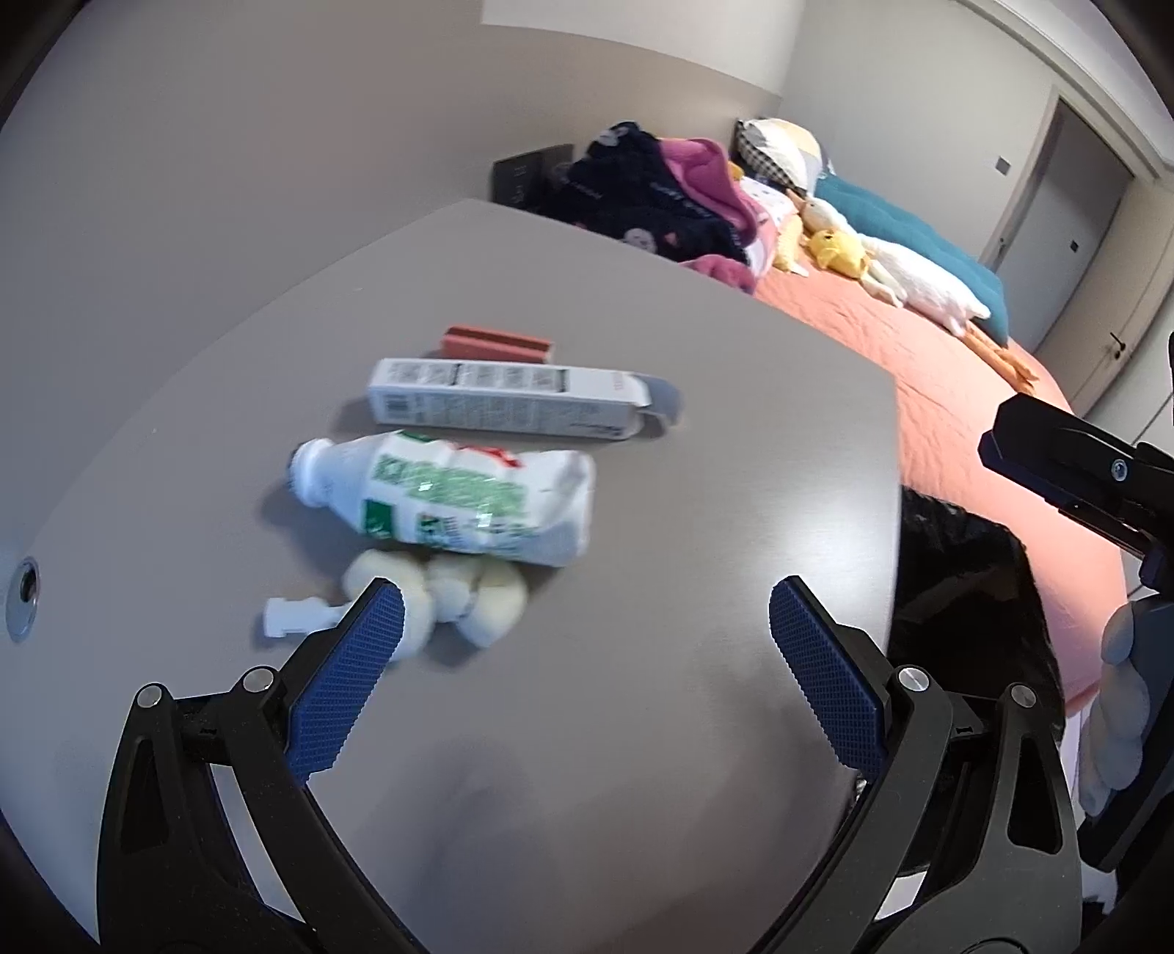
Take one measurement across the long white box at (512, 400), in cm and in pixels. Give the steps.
Physical size ~ 3.8 cm
Edge pixels: (510, 433), (515, 362)
Size in pixels = sqrt((515 - 510)**2 + (433 - 362)**2) = 71 px
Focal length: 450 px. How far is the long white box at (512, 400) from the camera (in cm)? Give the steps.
Depth = focal length * physical size / size in pixels = 450 * 3.8 / 71 = 24.1 cm
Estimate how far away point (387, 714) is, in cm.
14.5
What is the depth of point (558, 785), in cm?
14.0
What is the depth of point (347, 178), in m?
0.29
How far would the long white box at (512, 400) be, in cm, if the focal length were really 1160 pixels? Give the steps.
Depth = focal length * physical size / size in pixels = 1160 * 3.8 / 71 = 62.1 cm
